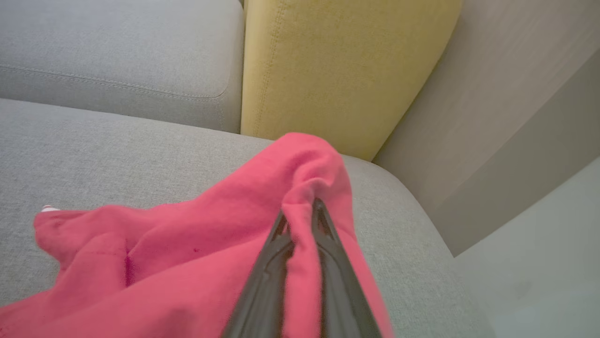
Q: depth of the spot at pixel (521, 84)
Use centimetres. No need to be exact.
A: 29 centimetres
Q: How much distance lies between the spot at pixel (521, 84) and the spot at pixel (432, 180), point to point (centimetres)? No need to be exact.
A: 18 centimetres
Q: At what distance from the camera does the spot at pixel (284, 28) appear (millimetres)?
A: 325 millimetres
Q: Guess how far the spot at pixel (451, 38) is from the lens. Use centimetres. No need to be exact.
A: 38 centimetres
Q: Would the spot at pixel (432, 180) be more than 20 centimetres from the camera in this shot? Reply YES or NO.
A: YES
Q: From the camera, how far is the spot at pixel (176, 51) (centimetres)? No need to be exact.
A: 49 centimetres
